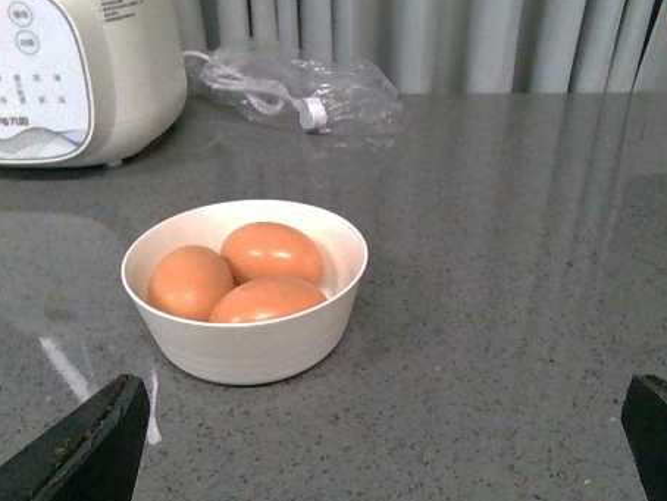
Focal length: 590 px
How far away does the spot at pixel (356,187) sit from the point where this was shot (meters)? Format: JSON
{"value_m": 0.470}
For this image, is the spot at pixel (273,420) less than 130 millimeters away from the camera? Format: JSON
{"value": false}
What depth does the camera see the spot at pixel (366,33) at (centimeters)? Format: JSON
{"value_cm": 70.7}
